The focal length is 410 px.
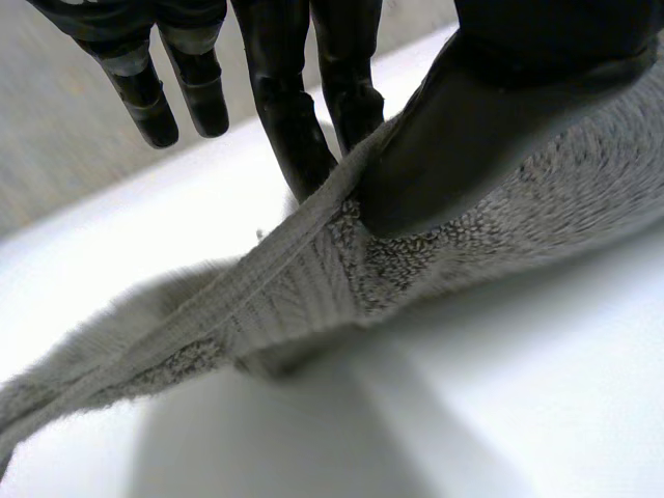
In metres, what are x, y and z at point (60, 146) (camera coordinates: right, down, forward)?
(-0.396, -0.154, 0.587)

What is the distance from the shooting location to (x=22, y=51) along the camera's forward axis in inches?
20.72

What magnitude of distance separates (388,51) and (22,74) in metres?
0.565

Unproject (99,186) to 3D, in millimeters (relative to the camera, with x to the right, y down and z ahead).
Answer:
(-365, -103, 630)

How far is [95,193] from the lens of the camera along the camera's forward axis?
0.630 m

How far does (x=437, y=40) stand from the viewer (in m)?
0.725

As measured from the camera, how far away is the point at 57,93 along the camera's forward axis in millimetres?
560

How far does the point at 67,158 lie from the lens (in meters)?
0.597

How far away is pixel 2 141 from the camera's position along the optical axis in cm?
55.6

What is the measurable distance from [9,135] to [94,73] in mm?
144

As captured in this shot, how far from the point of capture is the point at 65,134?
0.584 m

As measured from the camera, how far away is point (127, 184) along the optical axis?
62.1 cm

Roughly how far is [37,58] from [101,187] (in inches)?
7.29

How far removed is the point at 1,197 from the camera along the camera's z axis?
582 millimetres

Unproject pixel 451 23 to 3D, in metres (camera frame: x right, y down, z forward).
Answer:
(0.226, -0.436, 0.769)

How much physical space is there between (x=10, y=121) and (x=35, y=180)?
0.083 metres
